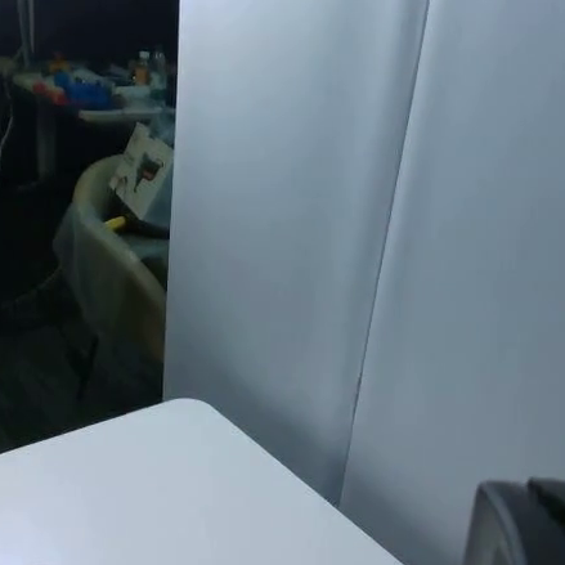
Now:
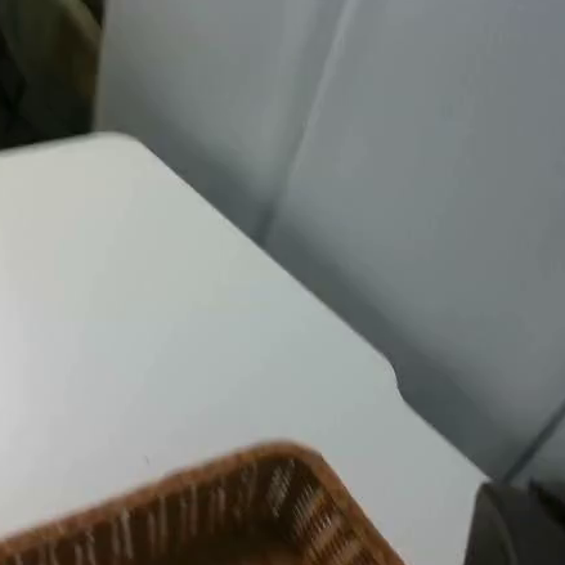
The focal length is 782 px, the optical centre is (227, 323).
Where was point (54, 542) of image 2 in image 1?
out of view
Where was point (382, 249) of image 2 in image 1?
[456, 499]
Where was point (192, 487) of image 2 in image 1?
out of view
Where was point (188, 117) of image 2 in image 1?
[252, 376]
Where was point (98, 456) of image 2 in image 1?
out of view
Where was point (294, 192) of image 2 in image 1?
[360, 443]
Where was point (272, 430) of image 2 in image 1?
out of view
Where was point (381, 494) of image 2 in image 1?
out of view
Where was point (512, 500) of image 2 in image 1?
on the gripper
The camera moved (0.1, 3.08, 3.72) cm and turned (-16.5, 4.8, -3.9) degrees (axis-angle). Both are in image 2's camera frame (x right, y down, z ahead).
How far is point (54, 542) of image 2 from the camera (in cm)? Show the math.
Same point in image 1: out of view, so can't triangulate
Estimated depth ≈ 48.4 cm
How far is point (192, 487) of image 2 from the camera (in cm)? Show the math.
Same point in image 1: out of view, so can't triangulate
Estimated depth ≈ 52.7 cm
